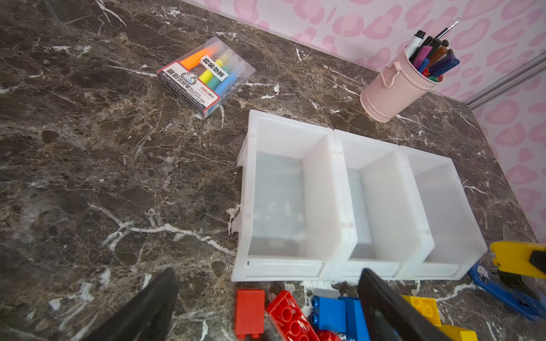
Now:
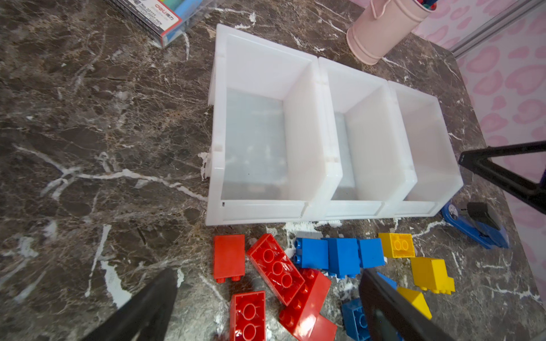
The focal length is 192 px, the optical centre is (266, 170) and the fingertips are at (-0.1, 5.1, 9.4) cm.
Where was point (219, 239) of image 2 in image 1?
[242, 293]
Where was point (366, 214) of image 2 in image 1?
[384, 276]
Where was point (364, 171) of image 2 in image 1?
[381, 230]
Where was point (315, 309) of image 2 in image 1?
out of view
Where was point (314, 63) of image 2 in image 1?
[330, 135]
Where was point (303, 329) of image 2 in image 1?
out of view
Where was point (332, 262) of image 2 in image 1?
[349, 325]
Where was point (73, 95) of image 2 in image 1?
[134, 161]
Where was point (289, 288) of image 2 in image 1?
out of view
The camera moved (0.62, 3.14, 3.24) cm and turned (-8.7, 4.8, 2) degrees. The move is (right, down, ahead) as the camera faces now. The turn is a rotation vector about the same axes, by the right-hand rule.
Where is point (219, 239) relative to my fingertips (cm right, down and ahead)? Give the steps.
Same point in image 1: (242, 293)
Lens distortion: small, but non-square pixels can throw off triangulation
Depth by eye ≈ 20.0 cm
Right of the camera ≈ -4.8 cm
Down from the camera ≈ 6.7 cm
From the fingertips = (right, down, depth) - fingertips = (-4.8, 6.7, 20.0) - (-0.1, 5.1, 9.4) = (-4.7, 1.6, 10.6) cm
Would closing now pinch that exact spot? no
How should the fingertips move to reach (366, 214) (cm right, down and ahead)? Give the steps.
Same point in image 1: (384, 276)
Lens distortion: small, but non-square pixels can throw off triangulation
Depth by eye ≈ 26.1 cm
Right of the camera ≈ 13.6 cm
Down from the camera ≈ 5.7 cm
From the fingertips = (right, down, depth) - fingertips = (13.6, 5.7, 26.1) - (-0.1, 5.1, 9.4) = (13.7, 0.6, 16.7) cm
Would closing now pinch that exact spot? no
